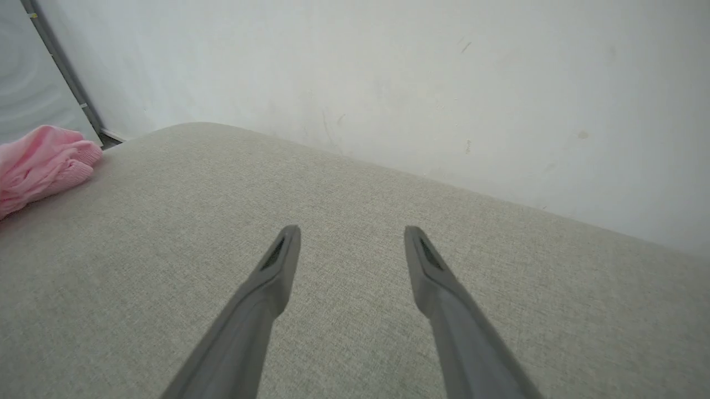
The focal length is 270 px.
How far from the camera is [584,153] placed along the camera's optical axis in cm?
31.4

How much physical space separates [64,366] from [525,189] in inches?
18.84

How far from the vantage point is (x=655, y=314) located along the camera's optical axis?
0.552 feet

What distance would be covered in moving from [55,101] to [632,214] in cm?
172.5

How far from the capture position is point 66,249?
222mm

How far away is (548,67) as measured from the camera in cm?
29.0

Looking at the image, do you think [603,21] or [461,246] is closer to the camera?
[461,246]

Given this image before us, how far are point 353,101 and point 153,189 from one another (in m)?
0.316

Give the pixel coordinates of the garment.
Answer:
(39,163)

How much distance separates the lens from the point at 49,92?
39.40 inches

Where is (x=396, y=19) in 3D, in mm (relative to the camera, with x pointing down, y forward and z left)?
(-234, 352, -56)

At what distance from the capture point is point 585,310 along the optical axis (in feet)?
0.560

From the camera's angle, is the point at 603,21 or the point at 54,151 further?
the point at 54,151

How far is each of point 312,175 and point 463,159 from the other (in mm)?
231

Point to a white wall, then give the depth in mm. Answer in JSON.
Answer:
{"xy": [389, 78], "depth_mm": 403}

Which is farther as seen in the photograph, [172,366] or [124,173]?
[124,173]

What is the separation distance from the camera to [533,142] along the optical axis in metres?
0.340

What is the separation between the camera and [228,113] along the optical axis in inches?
27.62

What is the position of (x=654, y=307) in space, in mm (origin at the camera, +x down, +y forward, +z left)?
(73, 172, -203)
